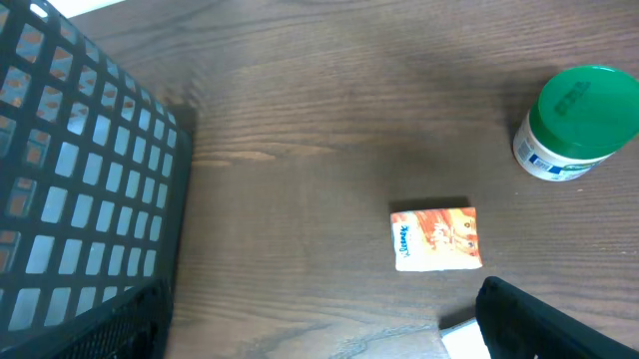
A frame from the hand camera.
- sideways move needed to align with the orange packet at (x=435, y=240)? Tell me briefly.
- Approximately 3.9 inches right.
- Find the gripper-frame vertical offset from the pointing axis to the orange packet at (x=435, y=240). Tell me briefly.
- It's 3.9 inches down.
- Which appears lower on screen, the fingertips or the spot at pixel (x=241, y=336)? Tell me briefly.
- In the image, the spot at pixel (x=241, y=336) appears lower than the fingertips.
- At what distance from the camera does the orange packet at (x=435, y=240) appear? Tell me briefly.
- It's about 11.0 inches away.
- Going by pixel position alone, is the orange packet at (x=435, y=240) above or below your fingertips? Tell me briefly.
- In the image, the orange packet at (x=435, y=240) is above the fingertips.
